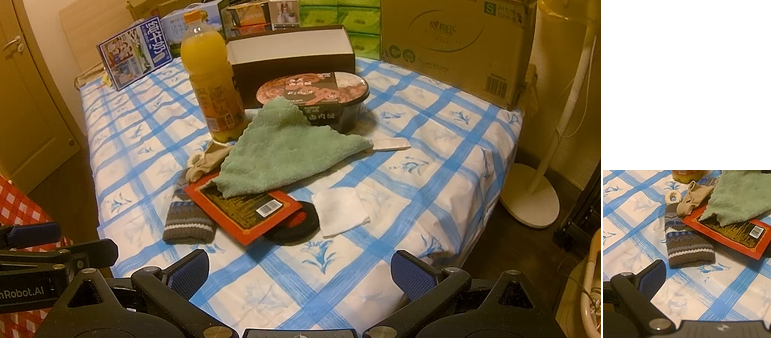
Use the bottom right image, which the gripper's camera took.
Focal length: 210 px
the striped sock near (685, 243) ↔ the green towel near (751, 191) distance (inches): 7.7
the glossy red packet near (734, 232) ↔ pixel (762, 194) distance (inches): 5.2
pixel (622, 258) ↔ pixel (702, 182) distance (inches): 10.9
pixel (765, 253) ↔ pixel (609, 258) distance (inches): 11.9
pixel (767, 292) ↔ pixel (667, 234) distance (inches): 8.5
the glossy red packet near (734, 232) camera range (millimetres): 389
